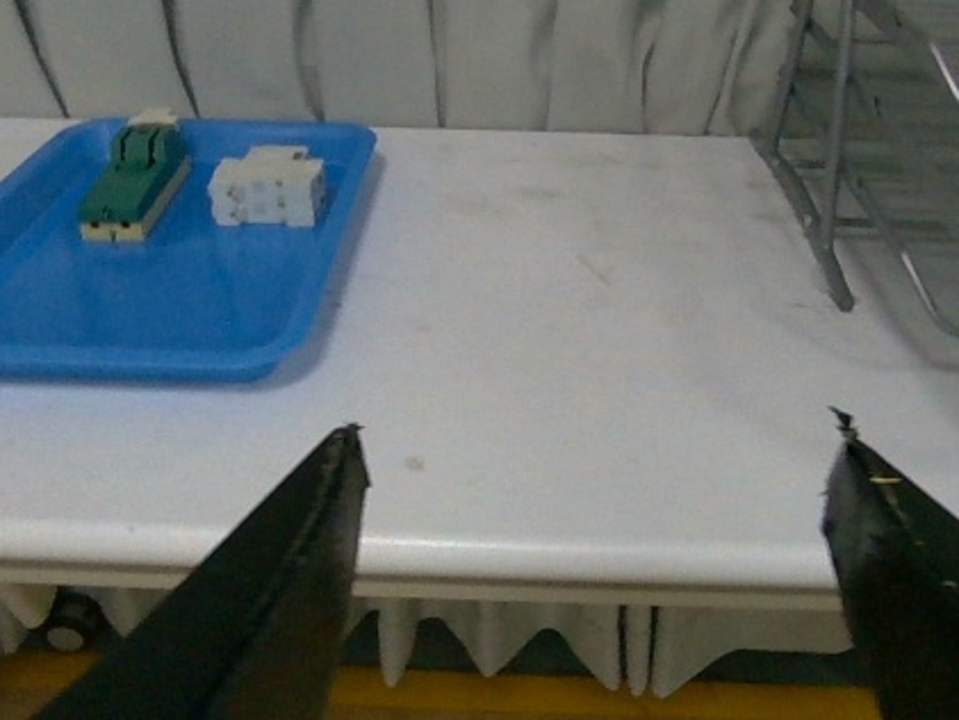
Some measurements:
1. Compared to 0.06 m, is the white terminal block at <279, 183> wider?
yes
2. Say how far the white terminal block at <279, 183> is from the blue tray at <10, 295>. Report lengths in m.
about 0.19 m
